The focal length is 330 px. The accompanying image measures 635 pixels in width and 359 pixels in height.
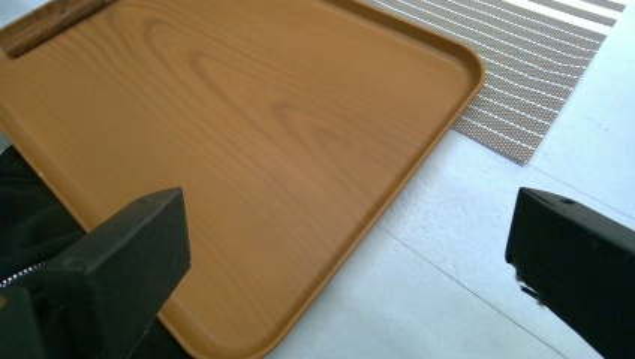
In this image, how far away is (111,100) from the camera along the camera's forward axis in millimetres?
257

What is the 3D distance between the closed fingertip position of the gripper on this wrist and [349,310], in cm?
8.6

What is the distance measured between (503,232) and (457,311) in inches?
2.13

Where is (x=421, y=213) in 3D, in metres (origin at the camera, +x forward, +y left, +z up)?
(0.193, -0.062, -0.020)

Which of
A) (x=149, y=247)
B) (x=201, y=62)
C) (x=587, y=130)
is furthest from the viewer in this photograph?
(x=201, y=62)

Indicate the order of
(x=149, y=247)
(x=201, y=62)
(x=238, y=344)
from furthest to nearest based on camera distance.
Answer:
(x=201, y=62)
(x=238, y=344)
(x=149, y=247)

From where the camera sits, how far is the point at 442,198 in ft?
0.647

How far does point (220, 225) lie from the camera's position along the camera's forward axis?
196 millimetres

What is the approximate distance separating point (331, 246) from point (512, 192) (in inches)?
4.51

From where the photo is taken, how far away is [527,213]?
8.5 centimetres

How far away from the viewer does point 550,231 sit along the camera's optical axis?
0.078m

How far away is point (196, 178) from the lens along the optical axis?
214mm

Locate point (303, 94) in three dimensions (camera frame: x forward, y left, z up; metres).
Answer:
(0.242, 0.010, 0.063)

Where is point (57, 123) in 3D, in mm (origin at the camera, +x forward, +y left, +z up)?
(250, 201, 43)

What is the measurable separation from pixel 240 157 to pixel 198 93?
74 millimetres

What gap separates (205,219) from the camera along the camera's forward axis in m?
0.199

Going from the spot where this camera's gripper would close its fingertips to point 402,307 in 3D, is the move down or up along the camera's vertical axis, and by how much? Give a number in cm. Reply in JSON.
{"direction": "down", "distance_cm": 6.0}

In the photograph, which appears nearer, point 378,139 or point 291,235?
point 291,235

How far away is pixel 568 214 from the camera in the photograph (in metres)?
0.075

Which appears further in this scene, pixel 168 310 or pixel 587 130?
pixel 587 130

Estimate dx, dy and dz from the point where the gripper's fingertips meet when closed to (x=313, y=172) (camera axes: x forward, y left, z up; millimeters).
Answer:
(97, 11, 11)

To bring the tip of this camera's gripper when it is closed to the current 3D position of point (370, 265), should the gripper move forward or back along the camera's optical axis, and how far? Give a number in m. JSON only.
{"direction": "forward", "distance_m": 0.068}

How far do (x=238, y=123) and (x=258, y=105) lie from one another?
0.067ft

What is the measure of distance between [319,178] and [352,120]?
0.051 m

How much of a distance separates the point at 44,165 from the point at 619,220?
368 millimetres

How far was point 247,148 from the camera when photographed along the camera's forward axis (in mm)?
223

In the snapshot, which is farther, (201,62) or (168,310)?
(201,62)
